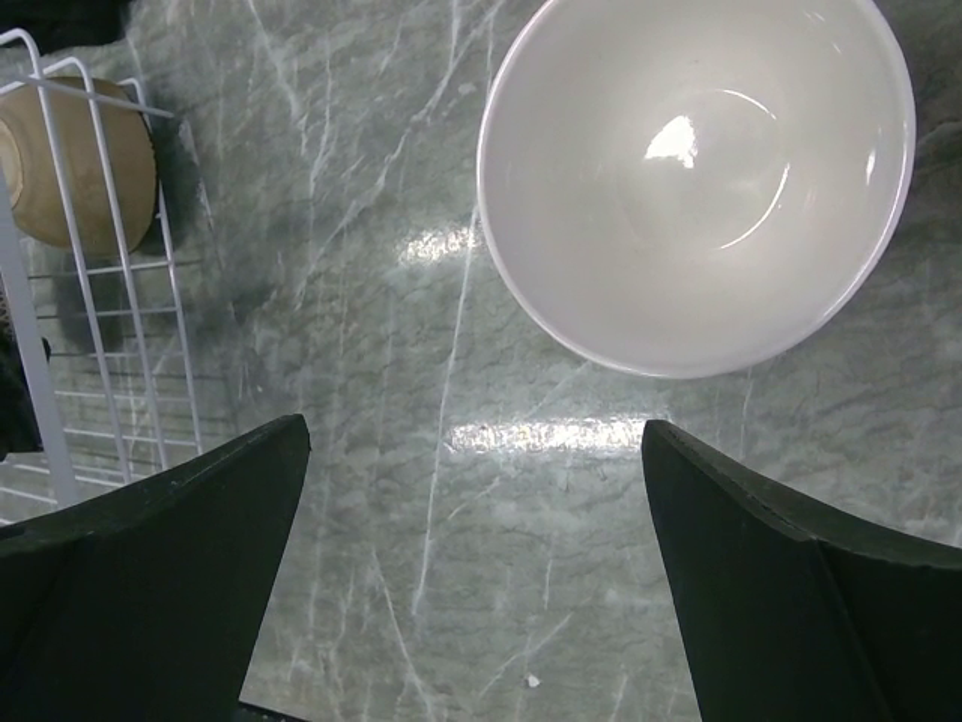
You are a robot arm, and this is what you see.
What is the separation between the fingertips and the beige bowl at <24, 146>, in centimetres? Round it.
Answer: 33 centimeters
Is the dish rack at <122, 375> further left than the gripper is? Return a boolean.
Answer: true
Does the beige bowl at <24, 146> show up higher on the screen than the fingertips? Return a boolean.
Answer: true
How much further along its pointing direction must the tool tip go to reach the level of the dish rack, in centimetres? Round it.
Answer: 20 centimeters
